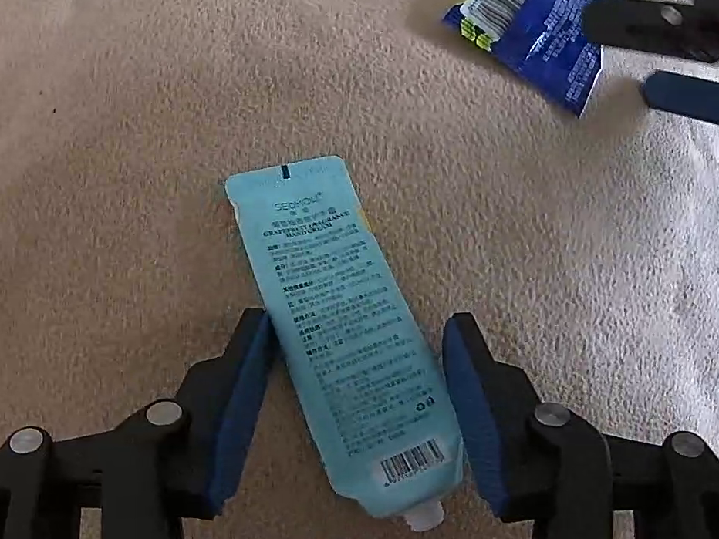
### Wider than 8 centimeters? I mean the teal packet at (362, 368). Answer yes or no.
No

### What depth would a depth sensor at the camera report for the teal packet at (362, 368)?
11.5 centimeters or so.

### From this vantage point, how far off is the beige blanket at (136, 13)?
Its depth is about 15.8 centimeters.

